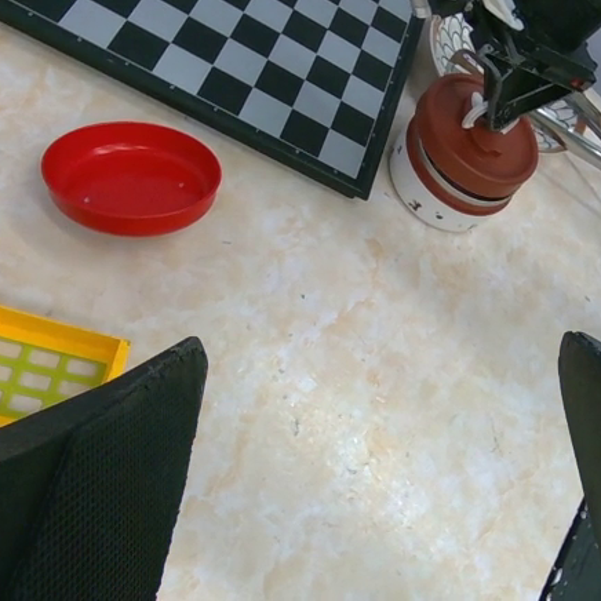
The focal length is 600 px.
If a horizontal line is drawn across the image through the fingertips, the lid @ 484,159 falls above it.
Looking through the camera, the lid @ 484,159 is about 49.0 centimeters away.
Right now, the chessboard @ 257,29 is 44.6 centimeters from the gripper tips.
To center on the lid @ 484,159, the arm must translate right.
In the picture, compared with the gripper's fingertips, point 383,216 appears higher.
